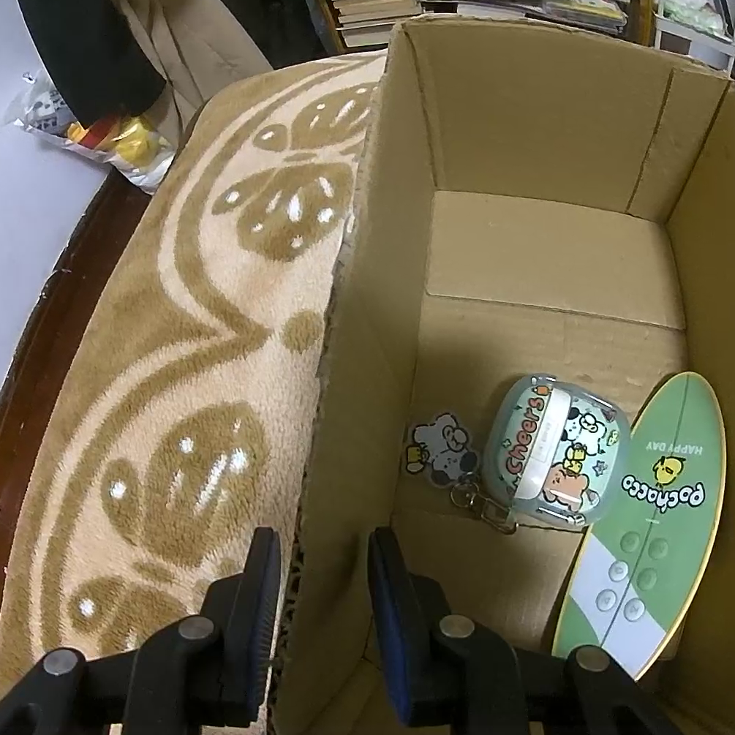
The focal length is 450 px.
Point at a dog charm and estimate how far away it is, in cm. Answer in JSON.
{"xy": [439, 446], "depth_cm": 18.3}
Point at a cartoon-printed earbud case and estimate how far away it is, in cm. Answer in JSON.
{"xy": [553, 457], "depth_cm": 14.7}
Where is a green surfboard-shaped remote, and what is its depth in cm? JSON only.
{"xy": [648, 526], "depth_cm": 13.3}
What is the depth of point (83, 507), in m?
0.251
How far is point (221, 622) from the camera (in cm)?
8.1
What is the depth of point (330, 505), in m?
0.099
